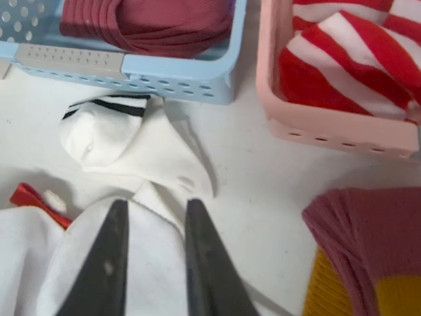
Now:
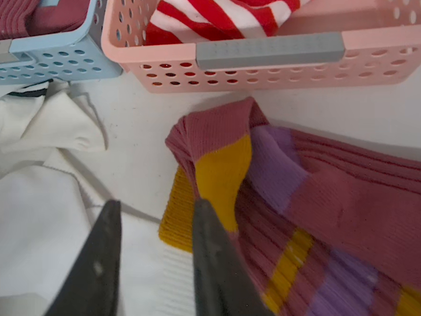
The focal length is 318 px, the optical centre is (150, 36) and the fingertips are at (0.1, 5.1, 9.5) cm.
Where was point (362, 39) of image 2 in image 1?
out of view
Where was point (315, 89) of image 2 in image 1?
out of view
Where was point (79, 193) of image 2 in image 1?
[182, 253]
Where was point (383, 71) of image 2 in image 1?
out of view
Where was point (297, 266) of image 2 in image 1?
out of view
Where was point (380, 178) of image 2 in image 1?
out of view
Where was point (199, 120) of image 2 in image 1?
[374, 211]
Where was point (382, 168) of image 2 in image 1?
out of view
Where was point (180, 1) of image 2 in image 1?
[345, 34]
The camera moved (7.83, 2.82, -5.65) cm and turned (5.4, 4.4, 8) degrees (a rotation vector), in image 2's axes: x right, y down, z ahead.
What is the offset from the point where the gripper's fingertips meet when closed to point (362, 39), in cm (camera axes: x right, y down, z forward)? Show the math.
In image 1: out of view, so can't triangulate
Estimated depth ≈ 16.8 cm
Right of the camera = (x - centre x) * depth / focal length = (362 - 150) * 16.8 / 318 = 11.2 cm
Down from the camera = (y - centre y) * depth / focal length = (39 - 36) * 16.8 / 318 = 0.2 cm
From the fingertips = (right, down, depth) - fingertips = (11.2, 0.2, 16.8) - (0.1, 5.1, 9.5) = (11.1, -4.9, 7.3) cm
Between the fingers? no
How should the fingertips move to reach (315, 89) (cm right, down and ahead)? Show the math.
In image 1: out of view, so can't triangulate
Estimated depth ≈ 24.2 cm
Right of the camera ≈ 12.5 cm
Down from the camera ≈ 3.8 cm
From the fingertips = (right, down, depth) - fingertips = (12.5, 3.8, 24.2) - (0.1, 5.1, 9.5) = (12.4, -1.3, 14.7) cm
Between the fingers? no
